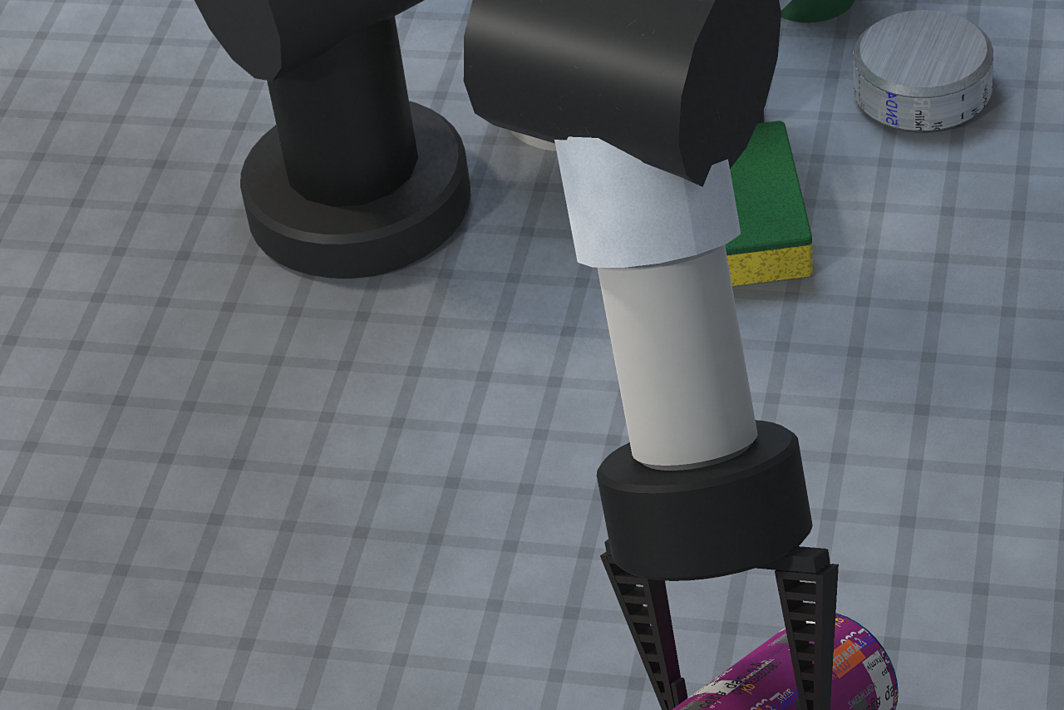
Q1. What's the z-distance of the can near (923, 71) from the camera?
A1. 5.0 feet.

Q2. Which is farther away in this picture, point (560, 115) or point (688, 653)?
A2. Point (688, 653).

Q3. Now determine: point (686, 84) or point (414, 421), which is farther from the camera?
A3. Point (414, 421).

